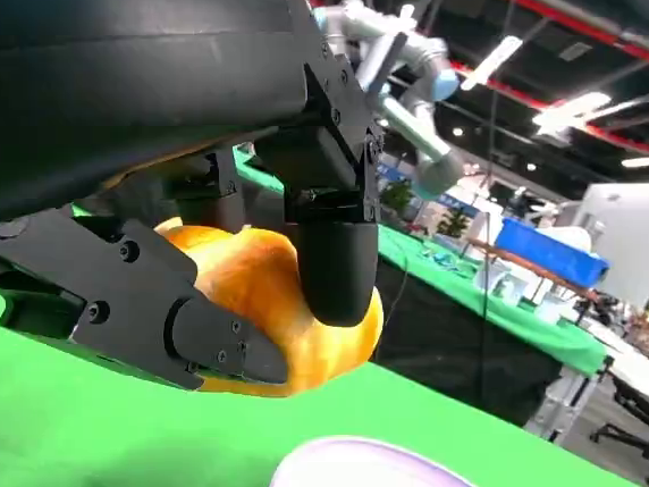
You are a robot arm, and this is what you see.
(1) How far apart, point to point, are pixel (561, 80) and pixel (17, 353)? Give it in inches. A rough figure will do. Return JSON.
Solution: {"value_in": 249}
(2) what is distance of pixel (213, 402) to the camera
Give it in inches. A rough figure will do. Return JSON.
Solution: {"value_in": 12}
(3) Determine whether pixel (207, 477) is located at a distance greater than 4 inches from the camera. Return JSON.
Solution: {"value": true}
